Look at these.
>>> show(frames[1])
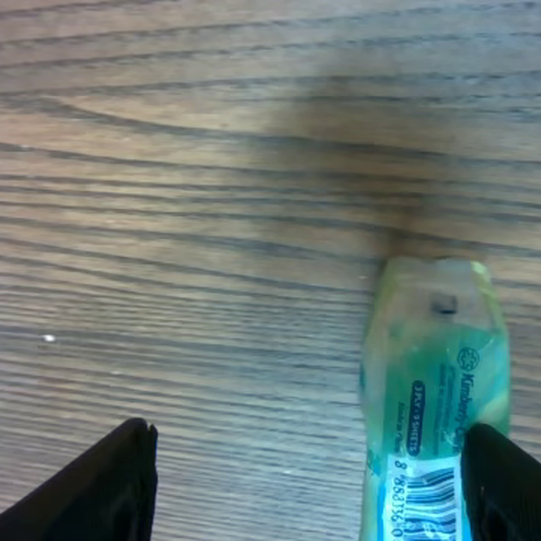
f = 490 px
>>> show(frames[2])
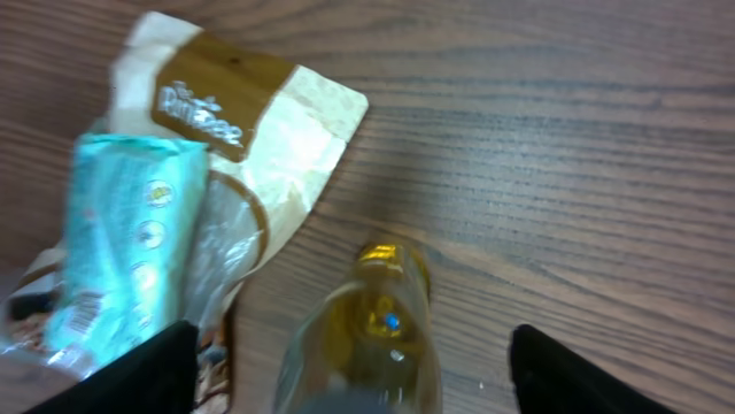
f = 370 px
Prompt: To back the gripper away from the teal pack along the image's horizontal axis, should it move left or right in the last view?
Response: Right.

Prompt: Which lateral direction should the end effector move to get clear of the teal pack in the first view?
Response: Left.

